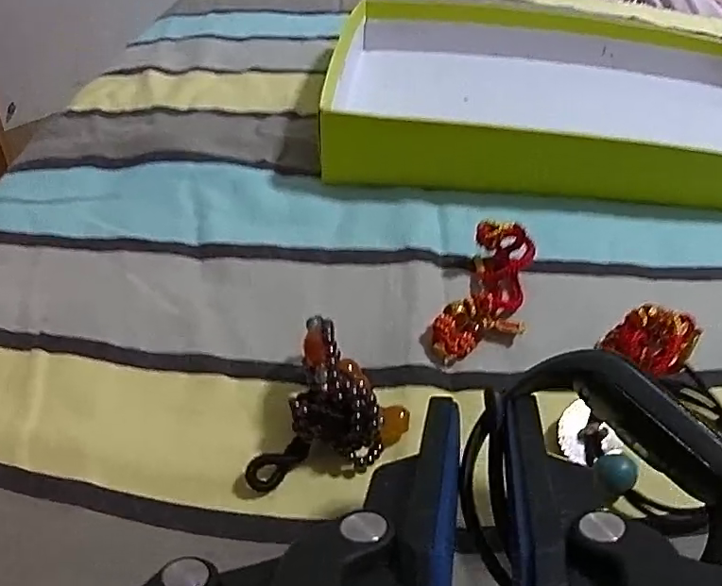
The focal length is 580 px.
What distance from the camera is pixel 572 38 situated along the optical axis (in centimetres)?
32.3

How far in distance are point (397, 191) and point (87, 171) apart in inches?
5.87

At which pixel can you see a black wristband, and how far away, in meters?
(640, 417), 0.107 meters

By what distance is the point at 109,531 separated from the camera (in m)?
0.141

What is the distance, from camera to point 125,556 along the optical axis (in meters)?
0.136

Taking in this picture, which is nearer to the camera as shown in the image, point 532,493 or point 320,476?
point 532,493

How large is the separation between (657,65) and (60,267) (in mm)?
359

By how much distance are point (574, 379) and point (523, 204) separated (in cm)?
13.3

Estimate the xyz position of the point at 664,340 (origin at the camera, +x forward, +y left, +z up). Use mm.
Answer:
(165, -95, -16)

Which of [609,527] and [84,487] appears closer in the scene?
[609,527]

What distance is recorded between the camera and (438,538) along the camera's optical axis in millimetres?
77

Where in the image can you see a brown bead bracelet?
(333, 417)

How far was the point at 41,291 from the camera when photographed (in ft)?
0.665

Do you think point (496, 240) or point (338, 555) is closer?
point (338, 555)

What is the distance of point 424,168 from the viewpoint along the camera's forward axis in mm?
233

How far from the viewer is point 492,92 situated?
30.0 cm

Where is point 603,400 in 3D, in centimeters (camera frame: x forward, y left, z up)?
(11.1, -4.9, -2.3)

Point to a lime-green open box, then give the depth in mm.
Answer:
[583,162], 221 mm

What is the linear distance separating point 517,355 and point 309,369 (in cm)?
6.9

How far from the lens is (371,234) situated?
221mm
